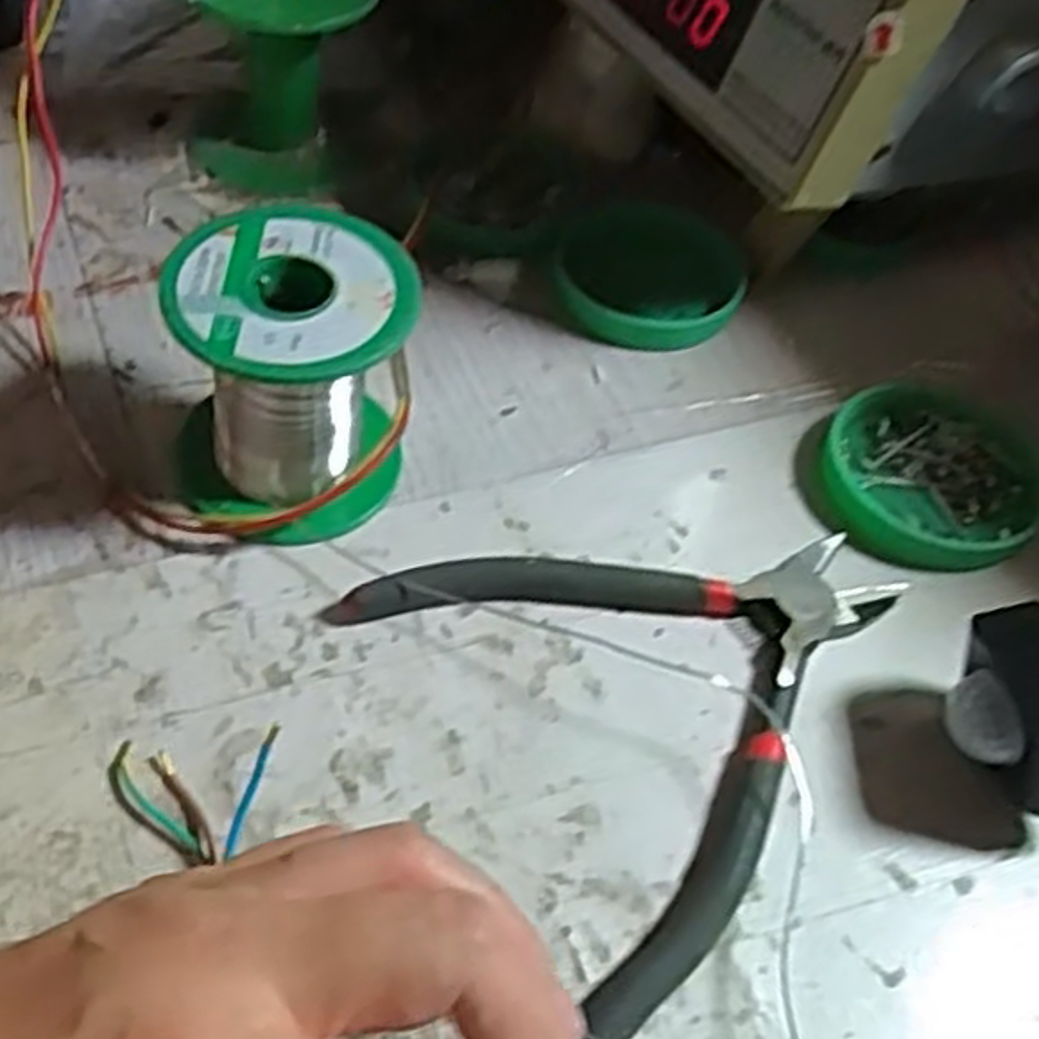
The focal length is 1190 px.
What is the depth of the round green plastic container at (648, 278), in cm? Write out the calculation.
Edges: (550, 278), (748, 278)
Physical size ≈ 7.0 cm
Size in pixels = 748 - 550 = 198 px
Distance from the camera = focal length · physical size / size in pixels = 1190 · 7.0 / 198 = 42.1 cm
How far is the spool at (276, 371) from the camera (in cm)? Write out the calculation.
Edges: (289, 202), (289, 546)
Physical size ≈ 9.9 cm
Size in pixels = 546 - 202 = 344 px
Distance from the camera = focal length · physical size / size in pixels = 1190 · 9.9 / 344 = 34.2 cm
